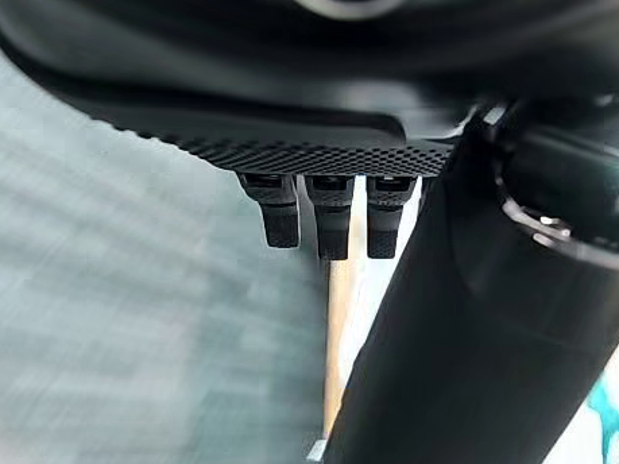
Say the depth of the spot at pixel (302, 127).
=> 2.6 in
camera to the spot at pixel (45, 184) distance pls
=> 26.4 in
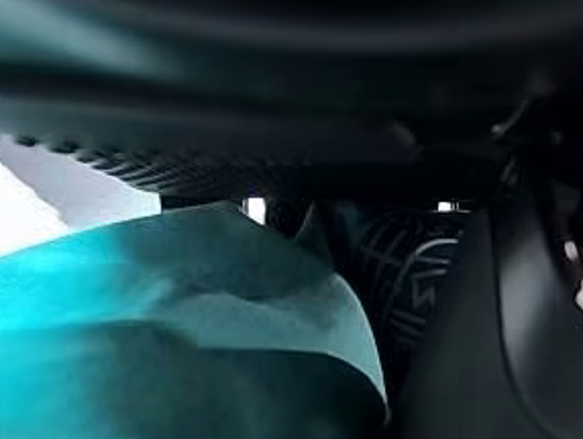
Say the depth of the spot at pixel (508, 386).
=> 2.2 in
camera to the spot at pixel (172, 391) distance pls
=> 2.8 in
